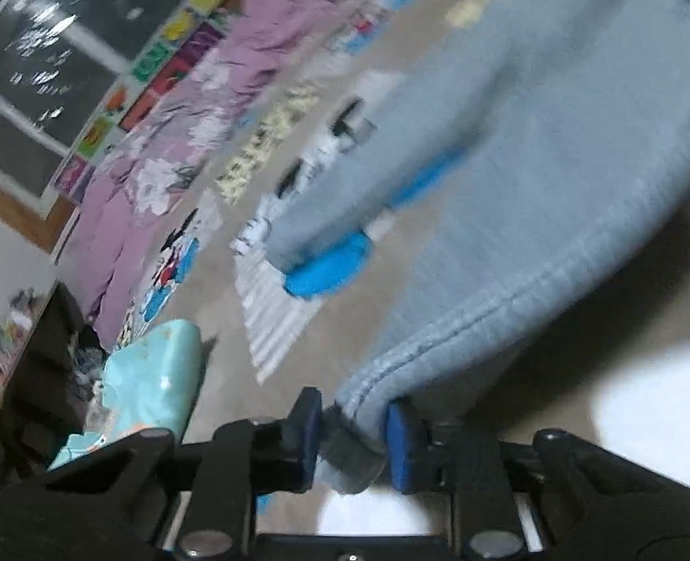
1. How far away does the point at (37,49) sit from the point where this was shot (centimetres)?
145.6 centimetres.
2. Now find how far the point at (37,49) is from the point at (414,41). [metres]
1.666 metres.
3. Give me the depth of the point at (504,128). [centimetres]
27.0 centimetres.
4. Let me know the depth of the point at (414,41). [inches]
21.8 inches.
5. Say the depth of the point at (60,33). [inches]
57.8 inches.
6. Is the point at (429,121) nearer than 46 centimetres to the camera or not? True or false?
True.
